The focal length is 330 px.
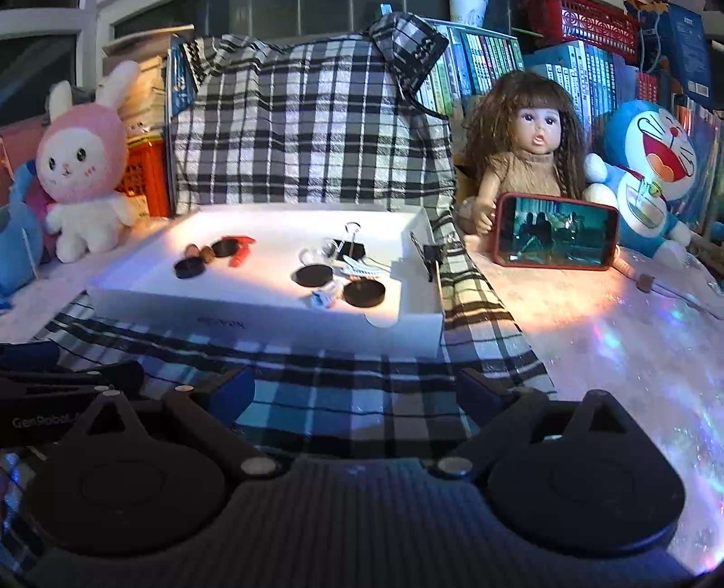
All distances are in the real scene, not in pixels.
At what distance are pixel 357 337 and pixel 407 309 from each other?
66 millimetres

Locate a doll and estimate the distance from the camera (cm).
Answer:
(525, 145), 34.1 cm

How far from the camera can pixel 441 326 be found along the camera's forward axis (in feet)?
0.661

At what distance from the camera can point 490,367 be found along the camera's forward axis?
0.666 ft

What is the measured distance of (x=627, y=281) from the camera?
29.7 cm

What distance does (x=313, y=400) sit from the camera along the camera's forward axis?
18.2 cm

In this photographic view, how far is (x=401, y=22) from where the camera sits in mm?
331

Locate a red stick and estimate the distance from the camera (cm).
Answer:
(240, 256), 33.1 cm

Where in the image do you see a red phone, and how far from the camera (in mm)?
[555,231], 319 mm

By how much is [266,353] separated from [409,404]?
9.8 centimetres

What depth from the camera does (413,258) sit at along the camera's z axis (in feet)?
1.102

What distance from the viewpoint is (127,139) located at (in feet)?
1.323

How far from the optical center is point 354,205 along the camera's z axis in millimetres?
399

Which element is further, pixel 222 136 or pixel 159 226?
pixel 159 226

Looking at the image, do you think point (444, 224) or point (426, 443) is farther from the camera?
point (444, 224)

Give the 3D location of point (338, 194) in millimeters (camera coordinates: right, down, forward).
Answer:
(-24, -120, 423)

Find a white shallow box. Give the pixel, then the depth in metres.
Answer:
(272, 317), 0.210 metres

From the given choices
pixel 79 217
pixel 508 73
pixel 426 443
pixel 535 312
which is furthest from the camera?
pixel 79 217

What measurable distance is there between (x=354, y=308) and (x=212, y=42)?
0.477m

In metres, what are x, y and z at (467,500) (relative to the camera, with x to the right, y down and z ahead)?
(0.018, 0.035, 0.045)

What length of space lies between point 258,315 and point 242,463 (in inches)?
6.38

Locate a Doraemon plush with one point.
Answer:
(647,172)

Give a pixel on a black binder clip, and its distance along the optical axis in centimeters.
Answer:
[352,247], 32.9 centimeters
